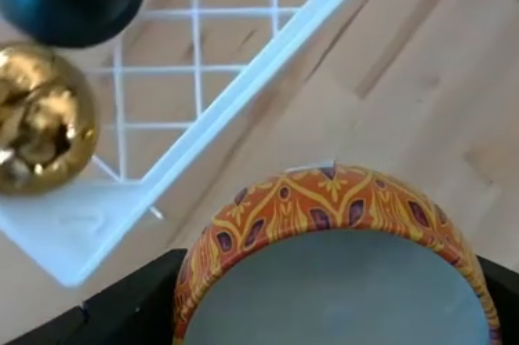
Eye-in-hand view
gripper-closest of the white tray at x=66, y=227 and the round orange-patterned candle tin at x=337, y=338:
The round orange-patterned candle tin
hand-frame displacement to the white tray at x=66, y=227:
Left 4.1 inches, down 1.0 inches, forward 3.2 inches
